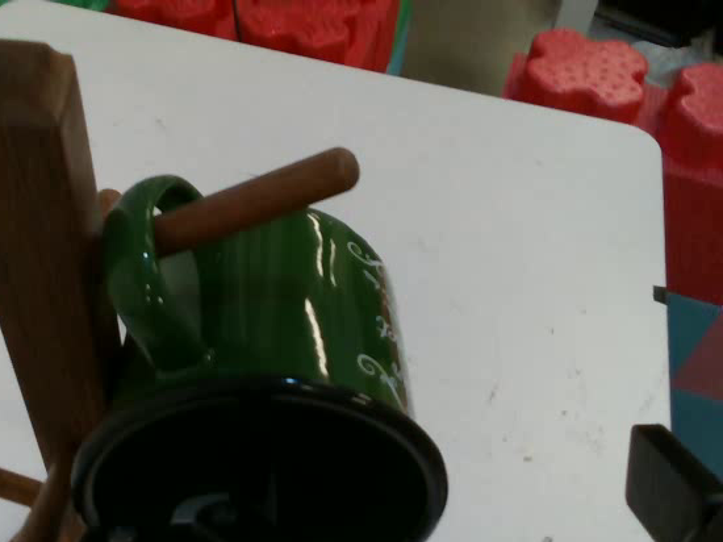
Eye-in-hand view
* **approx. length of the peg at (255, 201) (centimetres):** 4.5
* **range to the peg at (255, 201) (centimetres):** 16.0
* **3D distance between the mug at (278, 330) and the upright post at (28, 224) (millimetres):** 57
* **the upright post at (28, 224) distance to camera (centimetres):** 15.6
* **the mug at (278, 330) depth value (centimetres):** 17.8
